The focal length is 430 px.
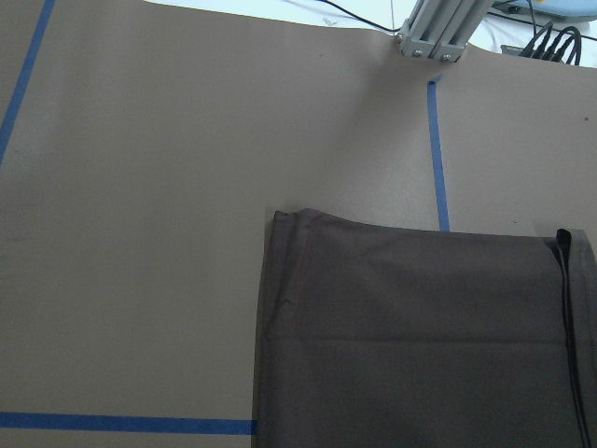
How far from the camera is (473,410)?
1.135 ft

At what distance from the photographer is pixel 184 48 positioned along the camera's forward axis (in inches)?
17.25

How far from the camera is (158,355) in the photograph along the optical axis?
32.8cm

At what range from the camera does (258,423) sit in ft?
1.05

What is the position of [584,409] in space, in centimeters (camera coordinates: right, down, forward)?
(23.7, 15.2, 35.8)

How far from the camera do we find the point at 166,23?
44.6cm

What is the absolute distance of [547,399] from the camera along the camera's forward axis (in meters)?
0.36

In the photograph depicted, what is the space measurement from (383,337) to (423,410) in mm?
62

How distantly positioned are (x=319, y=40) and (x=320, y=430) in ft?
1.25

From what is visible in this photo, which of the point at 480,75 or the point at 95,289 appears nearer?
the point at 95,289

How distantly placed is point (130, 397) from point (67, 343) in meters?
0.06

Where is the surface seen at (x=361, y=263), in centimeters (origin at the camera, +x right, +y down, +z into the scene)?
(5.5, 3.2, 38.0)

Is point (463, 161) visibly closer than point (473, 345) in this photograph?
No

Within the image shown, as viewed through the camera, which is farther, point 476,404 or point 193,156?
point 193,156

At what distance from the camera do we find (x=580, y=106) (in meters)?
0.49

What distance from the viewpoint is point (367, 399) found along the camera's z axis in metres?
0.34

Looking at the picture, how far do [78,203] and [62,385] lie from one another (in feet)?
0.47

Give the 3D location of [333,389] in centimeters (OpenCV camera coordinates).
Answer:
(2.7, 12.6, 33.6)

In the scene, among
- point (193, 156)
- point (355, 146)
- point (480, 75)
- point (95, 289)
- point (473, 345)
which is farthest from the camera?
point (480, 75)

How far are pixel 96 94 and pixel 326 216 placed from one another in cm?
24.2

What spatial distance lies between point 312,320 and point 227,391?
0.09 meters

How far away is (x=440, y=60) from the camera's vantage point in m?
0.48

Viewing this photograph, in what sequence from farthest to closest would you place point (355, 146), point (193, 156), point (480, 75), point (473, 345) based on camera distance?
point (480, 75), point (355, 146), point (193, 156), point (473, 345)
